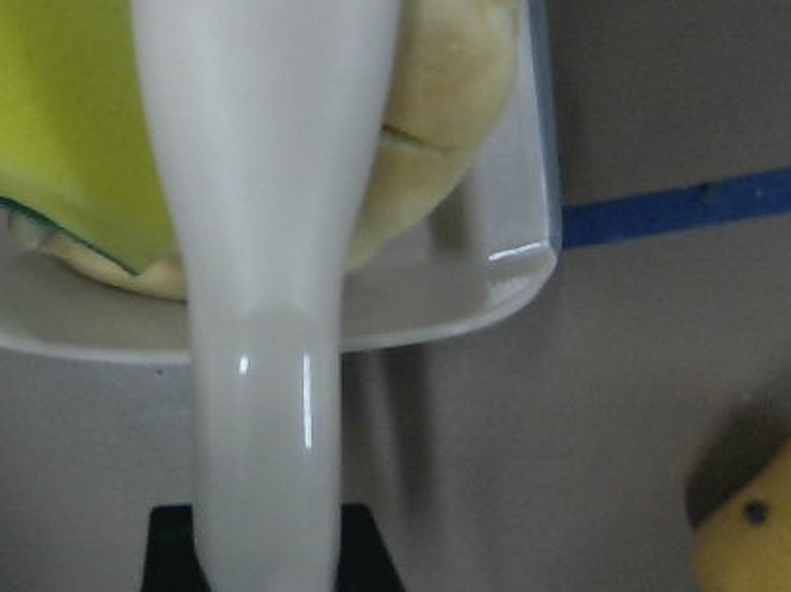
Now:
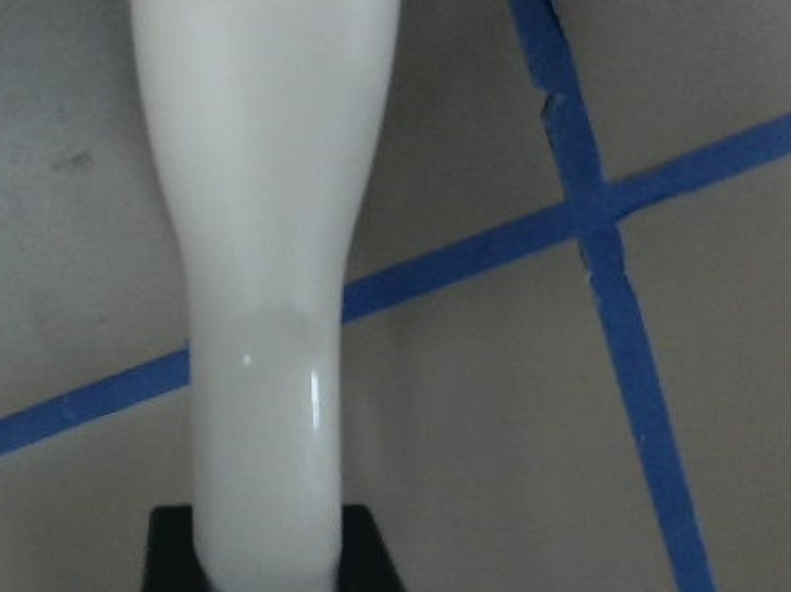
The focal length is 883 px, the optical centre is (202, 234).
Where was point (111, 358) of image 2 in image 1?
out of view
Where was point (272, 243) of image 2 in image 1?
moved
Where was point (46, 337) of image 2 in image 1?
out of view
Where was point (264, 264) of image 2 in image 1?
moved
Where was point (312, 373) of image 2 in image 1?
moved
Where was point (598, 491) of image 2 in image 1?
out of view
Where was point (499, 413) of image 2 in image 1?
out of view
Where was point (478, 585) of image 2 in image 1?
out of view
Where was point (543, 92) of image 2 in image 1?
out of view
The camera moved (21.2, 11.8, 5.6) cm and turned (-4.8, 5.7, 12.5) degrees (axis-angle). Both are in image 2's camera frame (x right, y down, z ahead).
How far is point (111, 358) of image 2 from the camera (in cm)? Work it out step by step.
Match in image 1: out of view, so can't triangulate
Depth ≈ 21.8 cm
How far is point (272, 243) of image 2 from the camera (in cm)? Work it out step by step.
Match in image 1: it moved, so can't triangulate
Depth ≈ 12.2 cm
